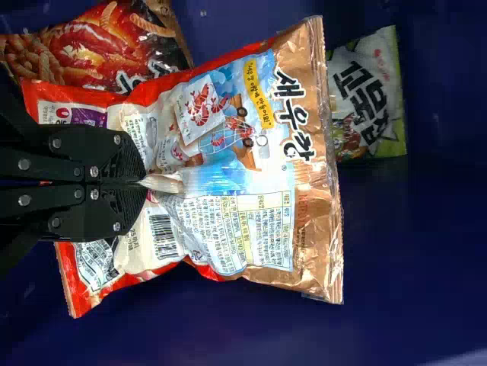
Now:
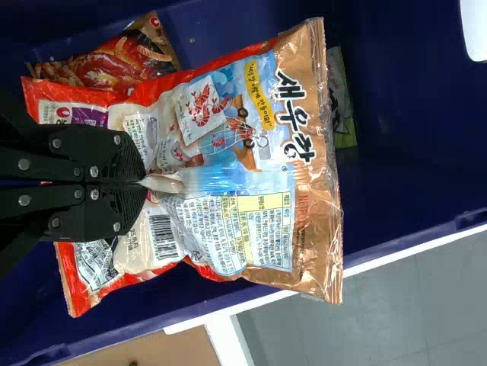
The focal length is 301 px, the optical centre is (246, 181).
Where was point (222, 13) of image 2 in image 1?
out of view
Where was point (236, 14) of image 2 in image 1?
out of view
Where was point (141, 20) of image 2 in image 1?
out of view
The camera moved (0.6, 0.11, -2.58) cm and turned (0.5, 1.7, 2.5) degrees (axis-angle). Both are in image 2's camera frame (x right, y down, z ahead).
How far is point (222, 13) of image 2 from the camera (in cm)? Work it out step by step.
Same point in image 1: out of view, so can't triangulate
Estimated depth ≈ 34.3 cm
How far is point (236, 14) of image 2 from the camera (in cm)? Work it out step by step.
Same point in image 1: out of view, so can't triangulate
Estimated depth ≈ 34.5 cm
